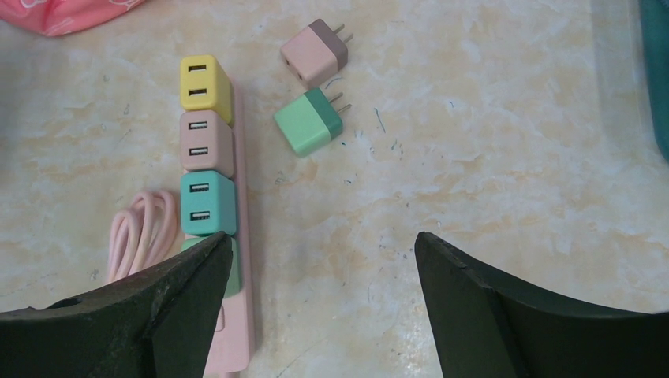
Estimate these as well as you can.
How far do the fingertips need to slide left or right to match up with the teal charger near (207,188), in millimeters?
77 mm to the left
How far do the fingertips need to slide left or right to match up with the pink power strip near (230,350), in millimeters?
70 mm to the left
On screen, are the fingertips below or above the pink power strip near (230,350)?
Above
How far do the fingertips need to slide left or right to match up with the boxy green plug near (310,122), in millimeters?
15 mm to the left
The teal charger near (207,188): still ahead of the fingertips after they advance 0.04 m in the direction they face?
Yes
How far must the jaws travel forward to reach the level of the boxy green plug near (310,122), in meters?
Roughly 0.138 m
